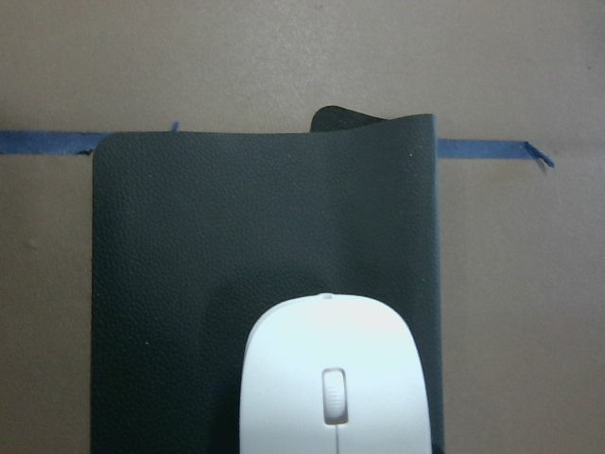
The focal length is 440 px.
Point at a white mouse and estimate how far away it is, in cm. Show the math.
Location: (333, 380)
Endpoints: (243, 374), (422, 374)
Size in the image = 422 - 243 = 179 px
Actual size: about 5.4 cm
Distance = focal length * actual size / size in the image = 440 * 5.4 / 179 = 13.3 cm
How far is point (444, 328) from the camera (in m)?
0.194
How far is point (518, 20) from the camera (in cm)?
25.3
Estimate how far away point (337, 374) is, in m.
0.131
